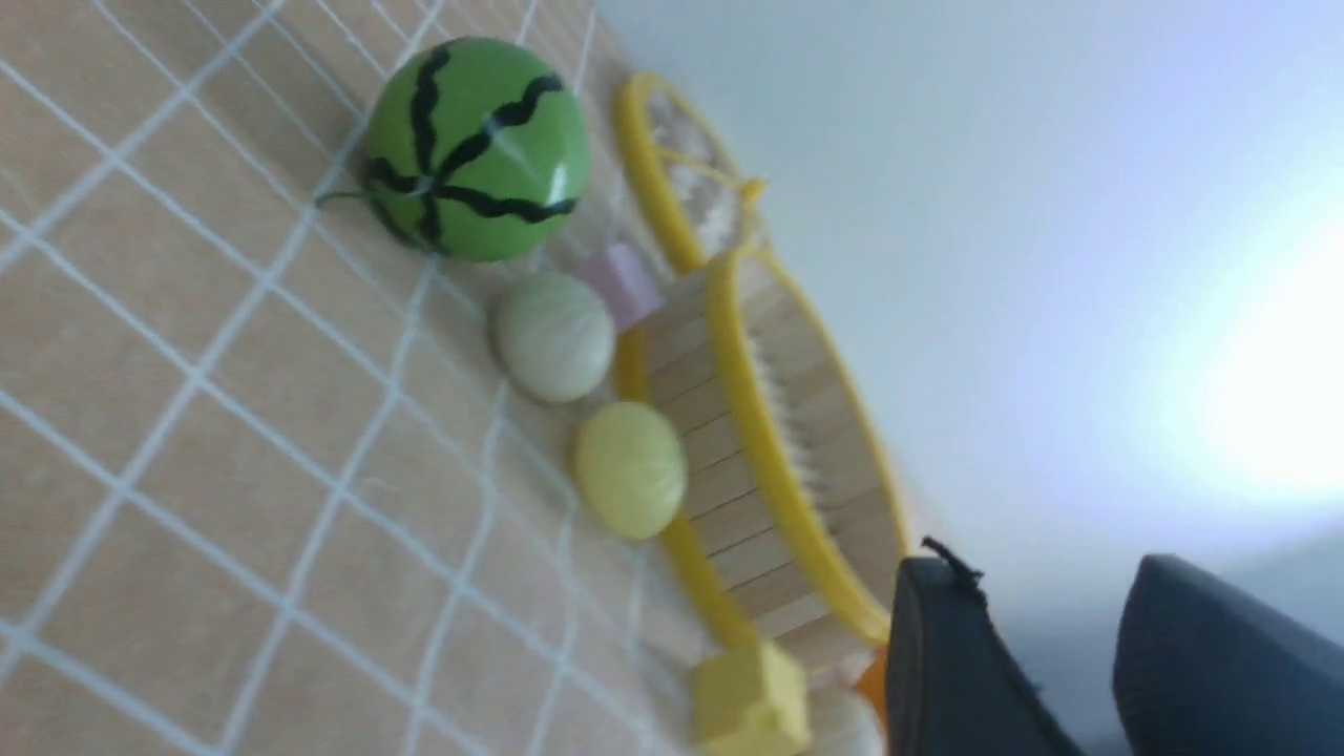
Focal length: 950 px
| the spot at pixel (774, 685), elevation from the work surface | 1.1 in |
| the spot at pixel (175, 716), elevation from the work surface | 0.0 in |
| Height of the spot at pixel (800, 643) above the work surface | 0.9 in |
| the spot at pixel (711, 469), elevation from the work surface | 1.2 in |
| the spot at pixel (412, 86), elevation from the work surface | 1.6 in |
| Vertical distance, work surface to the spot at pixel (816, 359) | 2.0 in |
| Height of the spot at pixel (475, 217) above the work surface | 1.4 in |
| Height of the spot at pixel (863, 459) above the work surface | 2.0 in |
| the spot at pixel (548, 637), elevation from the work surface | 0.0 in |
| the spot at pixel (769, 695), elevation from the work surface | 1.1 in |
